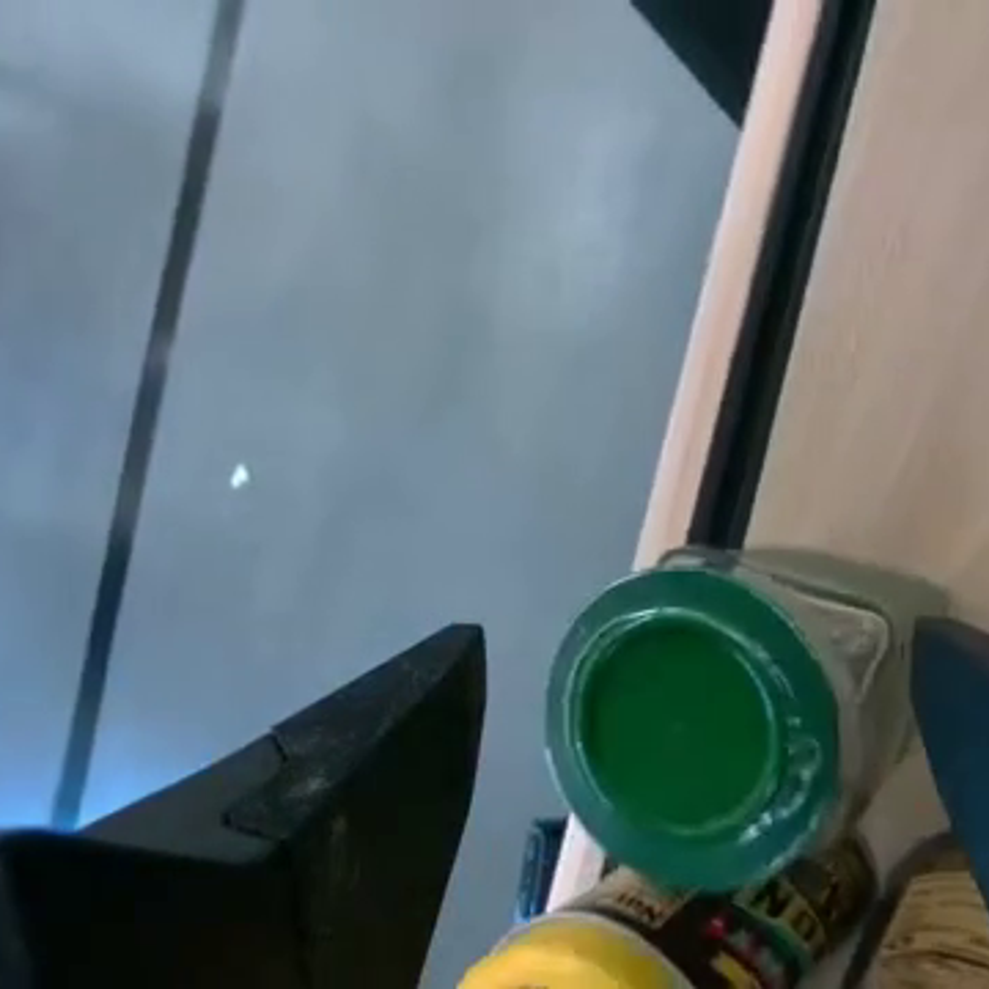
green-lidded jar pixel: 685,729
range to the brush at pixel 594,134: Not found.
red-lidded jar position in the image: Not in view.
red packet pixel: Not visible.
